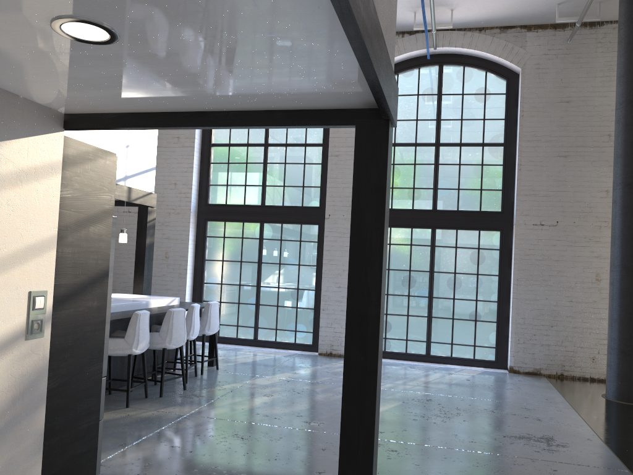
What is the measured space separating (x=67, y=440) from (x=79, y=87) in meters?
2.12

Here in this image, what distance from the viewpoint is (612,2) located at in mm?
7756

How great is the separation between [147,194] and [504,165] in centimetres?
553

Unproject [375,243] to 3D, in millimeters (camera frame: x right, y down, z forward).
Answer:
(270, -12, 2503)

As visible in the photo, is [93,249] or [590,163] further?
[590,163]

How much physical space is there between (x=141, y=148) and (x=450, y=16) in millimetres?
5043

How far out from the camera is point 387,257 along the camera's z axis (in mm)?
9264

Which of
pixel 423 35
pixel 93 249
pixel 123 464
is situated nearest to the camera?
pixel 93 249

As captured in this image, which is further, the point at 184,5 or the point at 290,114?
the point at 290,114

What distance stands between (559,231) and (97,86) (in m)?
7.49

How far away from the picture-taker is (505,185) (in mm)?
8809

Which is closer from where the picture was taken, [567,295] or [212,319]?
[212,319]

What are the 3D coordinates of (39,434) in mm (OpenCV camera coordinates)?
(-1517, 1033, 3005)

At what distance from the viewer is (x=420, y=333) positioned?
9.09 m

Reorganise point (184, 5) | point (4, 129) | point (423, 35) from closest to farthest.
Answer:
point (184, 5) < point (4, 129) < point (423, 35)

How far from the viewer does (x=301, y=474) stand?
3944 mm

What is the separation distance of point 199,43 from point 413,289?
7594 mm

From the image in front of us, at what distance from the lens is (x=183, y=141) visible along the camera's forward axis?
390 inches

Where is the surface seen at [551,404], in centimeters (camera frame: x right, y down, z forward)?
(279, 188, 650)

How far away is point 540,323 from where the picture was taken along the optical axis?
8.35 metres

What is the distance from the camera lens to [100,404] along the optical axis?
3.65 m

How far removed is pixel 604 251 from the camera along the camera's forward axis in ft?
26.8

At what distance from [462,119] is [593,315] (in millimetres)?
3678
